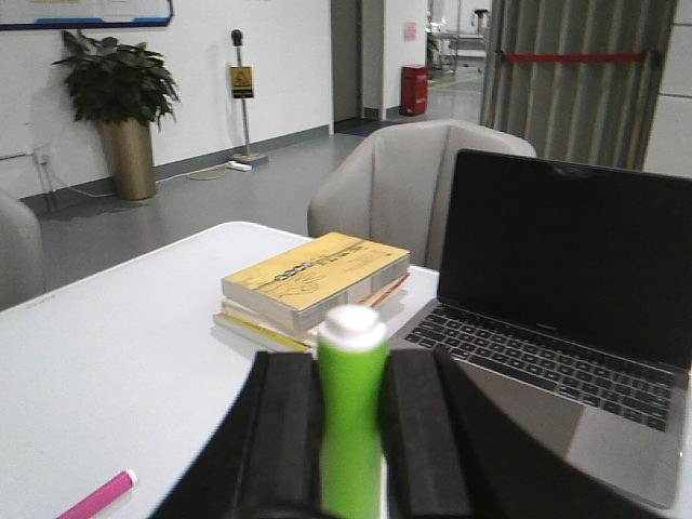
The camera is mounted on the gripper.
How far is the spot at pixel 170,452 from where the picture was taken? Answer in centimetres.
49.1 centimetres
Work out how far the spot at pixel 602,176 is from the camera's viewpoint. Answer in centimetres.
59.0 centimetres
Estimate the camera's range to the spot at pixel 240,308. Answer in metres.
0.664 metres
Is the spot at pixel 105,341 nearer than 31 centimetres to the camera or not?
no
